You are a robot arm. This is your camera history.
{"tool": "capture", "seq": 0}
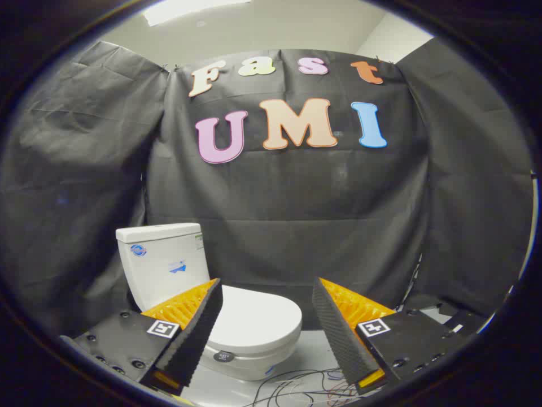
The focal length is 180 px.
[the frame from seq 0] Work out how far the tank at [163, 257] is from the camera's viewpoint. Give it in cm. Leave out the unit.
53.5
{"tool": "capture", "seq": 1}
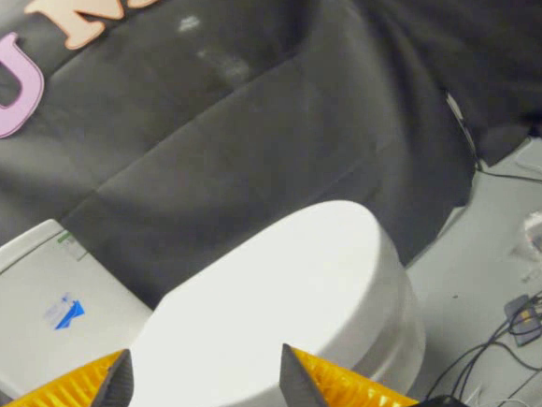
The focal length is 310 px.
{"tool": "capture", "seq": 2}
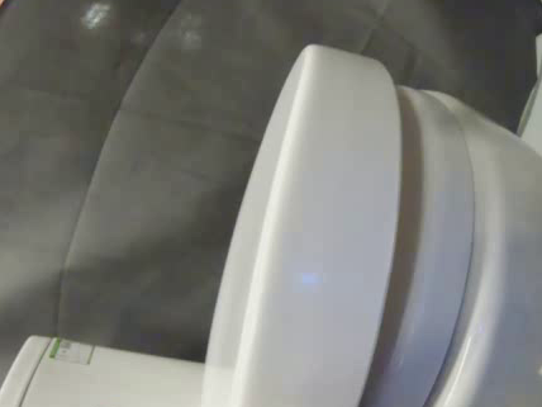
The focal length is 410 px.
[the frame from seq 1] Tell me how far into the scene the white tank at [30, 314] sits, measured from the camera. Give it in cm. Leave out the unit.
32.6
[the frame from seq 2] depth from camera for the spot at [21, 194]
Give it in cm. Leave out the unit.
64.6
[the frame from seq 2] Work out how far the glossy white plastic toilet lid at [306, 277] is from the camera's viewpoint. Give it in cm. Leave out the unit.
11.2
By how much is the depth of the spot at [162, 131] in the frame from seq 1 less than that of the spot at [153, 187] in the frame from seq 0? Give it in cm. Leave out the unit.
20.1
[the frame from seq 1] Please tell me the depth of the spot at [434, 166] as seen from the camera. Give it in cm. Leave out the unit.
81.2
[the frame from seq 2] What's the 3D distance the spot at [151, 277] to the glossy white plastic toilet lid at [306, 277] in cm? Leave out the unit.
61.6
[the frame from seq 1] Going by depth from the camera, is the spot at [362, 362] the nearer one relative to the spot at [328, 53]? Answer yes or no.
yes
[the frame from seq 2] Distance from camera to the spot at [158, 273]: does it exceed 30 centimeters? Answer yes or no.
yes
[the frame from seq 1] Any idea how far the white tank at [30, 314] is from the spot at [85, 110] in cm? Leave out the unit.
55.1
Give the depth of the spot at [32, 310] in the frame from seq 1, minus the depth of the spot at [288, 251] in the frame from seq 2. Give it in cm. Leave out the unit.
21.8
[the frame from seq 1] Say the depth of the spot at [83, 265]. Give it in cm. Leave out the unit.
47.8
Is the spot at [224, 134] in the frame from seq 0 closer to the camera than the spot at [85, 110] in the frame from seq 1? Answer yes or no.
no
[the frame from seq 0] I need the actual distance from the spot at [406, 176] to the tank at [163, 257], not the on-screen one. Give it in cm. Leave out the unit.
116.7
